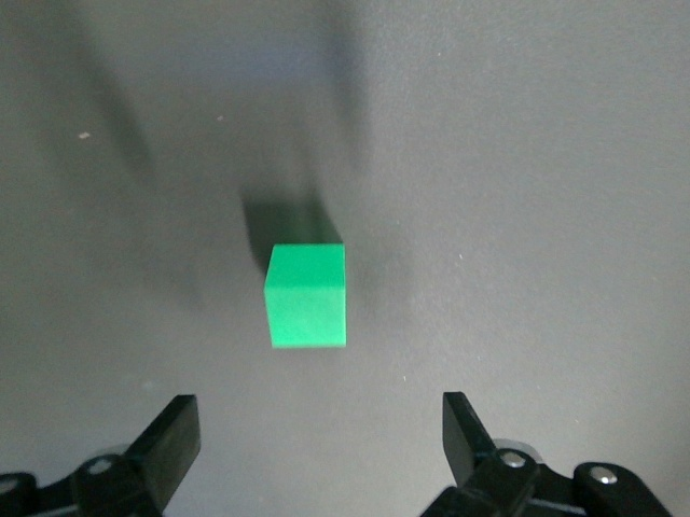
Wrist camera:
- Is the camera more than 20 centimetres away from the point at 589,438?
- yes
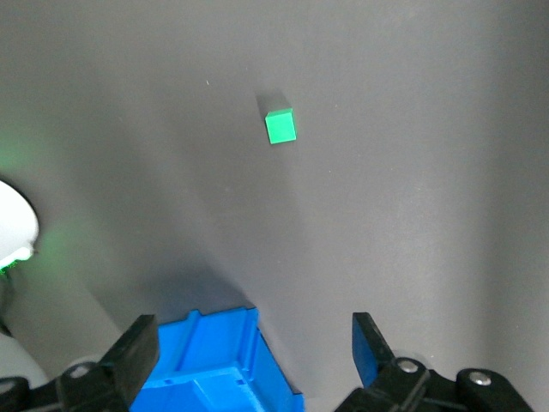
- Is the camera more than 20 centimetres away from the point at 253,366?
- yes
